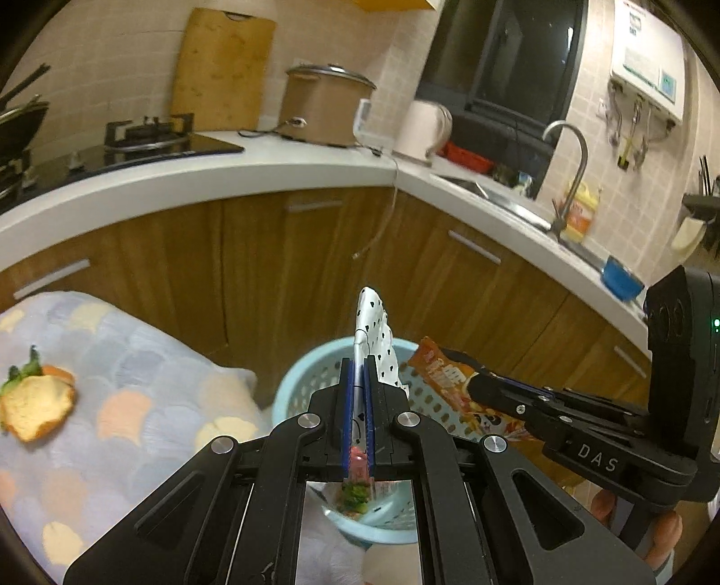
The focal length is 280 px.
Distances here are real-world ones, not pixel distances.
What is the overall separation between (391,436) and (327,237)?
0.593 metres

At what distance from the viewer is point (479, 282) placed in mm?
617

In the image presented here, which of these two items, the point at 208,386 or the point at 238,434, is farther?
the point at 208,386

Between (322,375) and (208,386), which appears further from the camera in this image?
(322,375)

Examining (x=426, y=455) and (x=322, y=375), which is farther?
(x=322, y=375)

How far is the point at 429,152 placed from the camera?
850mm

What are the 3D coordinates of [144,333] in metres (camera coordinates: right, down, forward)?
(-0.212, 0.035, 0.209)

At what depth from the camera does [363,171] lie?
565 mm

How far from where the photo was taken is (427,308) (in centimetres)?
74.0

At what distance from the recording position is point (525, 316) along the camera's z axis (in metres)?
0.563

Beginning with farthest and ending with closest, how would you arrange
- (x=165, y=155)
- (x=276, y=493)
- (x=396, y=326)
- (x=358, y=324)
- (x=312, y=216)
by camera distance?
1. (x=396, y=326)
2. (x=312, y=216)
3. (x=165, y=155)
4. (x=358, y=324)
5. (x=276, y=493)

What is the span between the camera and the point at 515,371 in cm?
61.9

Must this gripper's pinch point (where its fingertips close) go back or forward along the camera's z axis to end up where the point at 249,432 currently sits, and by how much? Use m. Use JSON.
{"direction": "forward", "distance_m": 0.055}

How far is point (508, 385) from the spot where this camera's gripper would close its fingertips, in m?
0.088

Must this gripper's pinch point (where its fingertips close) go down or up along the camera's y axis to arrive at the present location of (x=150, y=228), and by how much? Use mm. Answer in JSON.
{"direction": "up", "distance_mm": 133}

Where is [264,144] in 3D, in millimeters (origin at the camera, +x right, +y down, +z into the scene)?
(-216, -349, 532)

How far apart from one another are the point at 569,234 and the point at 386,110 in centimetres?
90.6

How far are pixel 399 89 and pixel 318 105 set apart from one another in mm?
625

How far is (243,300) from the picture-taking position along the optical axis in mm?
536

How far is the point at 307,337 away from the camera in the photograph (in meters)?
0.825

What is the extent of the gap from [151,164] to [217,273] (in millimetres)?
229

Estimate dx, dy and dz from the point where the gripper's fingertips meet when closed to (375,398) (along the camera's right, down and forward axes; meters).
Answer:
(0.006, 0.001, -0.037)

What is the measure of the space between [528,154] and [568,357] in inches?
33.25

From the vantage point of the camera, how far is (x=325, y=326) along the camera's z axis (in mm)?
868

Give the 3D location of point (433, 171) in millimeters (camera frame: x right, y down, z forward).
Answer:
(241, -415, 817)

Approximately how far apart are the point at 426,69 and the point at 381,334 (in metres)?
1.489

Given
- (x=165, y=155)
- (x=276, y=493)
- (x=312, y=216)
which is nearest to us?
(x=276, y=493)
